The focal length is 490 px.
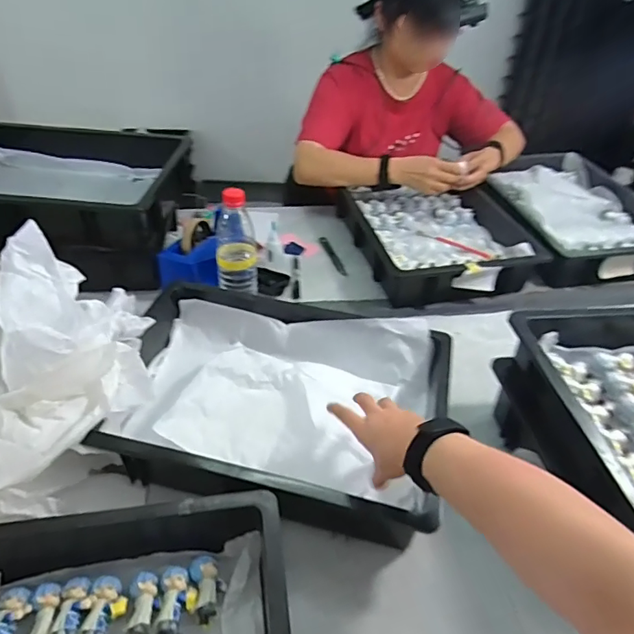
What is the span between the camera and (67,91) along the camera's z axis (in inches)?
82.11

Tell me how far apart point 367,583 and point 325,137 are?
0.91 metres

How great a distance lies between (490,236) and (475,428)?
484mm

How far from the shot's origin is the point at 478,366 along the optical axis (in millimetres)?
797

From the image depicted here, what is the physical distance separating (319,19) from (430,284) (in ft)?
5.41

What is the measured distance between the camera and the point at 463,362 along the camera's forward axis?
0.82 metres

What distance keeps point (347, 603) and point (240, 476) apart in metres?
0.17

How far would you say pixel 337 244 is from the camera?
1046 mm

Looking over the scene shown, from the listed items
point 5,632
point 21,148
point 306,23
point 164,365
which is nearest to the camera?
point 5,632

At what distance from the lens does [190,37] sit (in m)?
2.10

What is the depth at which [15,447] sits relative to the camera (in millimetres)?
482

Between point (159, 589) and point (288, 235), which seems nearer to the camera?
point (159, 589)

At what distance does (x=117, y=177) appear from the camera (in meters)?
1.02

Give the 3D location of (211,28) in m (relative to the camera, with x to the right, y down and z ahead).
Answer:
(-0.452, -1.232, 2.098)

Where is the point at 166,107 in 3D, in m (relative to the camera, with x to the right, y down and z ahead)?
(-0.670, -0.934, 2.195)

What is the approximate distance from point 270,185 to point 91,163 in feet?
4.12

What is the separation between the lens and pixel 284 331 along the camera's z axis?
2.469 ft

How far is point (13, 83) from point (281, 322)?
1975mm

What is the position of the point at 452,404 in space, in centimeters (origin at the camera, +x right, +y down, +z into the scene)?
(21.7, 14.0, 78.9)

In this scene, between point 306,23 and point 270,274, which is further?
point 306,23

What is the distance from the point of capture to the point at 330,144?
1120 mm

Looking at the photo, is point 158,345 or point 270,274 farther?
point 270,274

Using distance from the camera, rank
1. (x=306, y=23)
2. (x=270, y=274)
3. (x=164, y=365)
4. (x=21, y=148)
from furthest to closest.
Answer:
(x=306, y=23) > (x=21, y=148) > (x=270, y=274) > (x=164, y=365)
